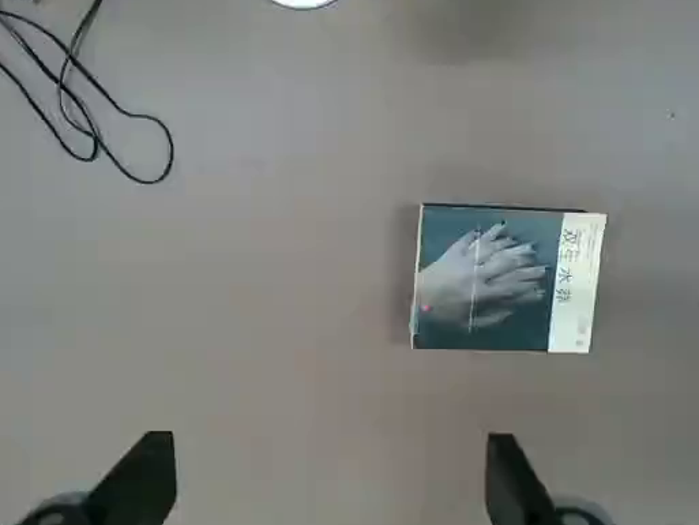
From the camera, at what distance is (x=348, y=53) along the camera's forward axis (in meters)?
0.579

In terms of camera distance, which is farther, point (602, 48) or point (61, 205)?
point (61, 205)

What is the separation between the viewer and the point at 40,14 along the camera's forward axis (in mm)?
591

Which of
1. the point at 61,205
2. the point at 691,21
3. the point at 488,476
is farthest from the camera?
the point at 61,205

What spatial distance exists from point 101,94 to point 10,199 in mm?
169

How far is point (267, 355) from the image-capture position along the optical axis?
647mm

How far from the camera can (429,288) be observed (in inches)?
23.18

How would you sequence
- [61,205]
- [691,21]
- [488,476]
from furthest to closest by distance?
[61,205], [691,21], [488,476]

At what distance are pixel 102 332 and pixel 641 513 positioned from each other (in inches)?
28.17

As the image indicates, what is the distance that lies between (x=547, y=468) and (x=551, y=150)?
1.284ft

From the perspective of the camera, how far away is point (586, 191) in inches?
23.40

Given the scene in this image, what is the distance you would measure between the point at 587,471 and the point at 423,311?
0.307 metres

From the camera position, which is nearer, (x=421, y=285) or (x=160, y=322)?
(x=421, y=285)

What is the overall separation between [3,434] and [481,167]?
27.08 inches

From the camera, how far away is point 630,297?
61.3 centimetres

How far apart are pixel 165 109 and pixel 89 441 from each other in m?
0.429

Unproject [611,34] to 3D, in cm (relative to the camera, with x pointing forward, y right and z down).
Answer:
(56.0, 28.1, -24.5)

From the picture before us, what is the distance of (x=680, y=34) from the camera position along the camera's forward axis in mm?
556

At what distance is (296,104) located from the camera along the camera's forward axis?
1.943 feet

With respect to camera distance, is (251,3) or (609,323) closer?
(251,3)

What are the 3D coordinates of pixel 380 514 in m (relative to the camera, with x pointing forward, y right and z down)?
(0.677, 0.041, 0.327)

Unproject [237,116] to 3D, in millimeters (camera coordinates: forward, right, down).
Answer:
(598, -125, -163)

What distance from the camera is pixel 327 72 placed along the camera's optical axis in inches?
23.01
